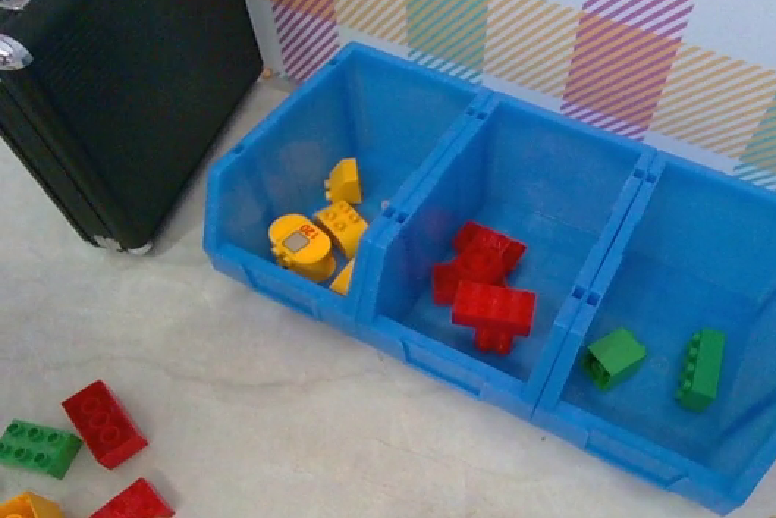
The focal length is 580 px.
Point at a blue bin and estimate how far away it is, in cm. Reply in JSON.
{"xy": [712, 250], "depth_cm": 51.4}
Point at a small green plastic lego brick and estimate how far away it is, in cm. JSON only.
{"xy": [31, 446], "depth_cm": 42.2}
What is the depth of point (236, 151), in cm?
46.5
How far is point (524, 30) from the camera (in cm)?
52.7
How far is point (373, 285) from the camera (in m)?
0.427
